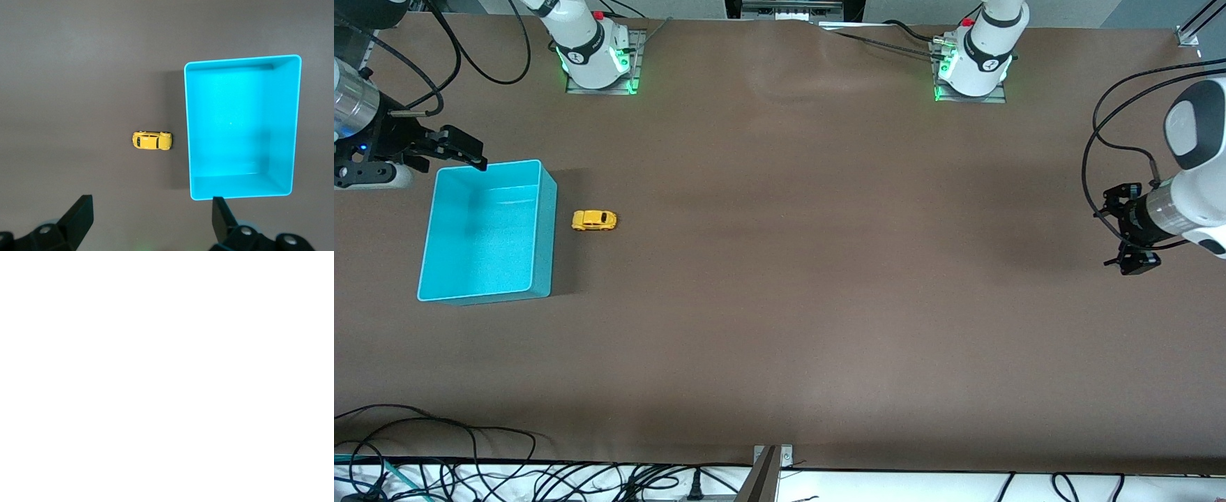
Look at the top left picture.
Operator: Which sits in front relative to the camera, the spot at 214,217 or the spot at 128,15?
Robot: the spot at 214,217
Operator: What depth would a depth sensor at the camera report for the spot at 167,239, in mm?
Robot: 630mm
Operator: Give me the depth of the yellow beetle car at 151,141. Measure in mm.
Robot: 532mm
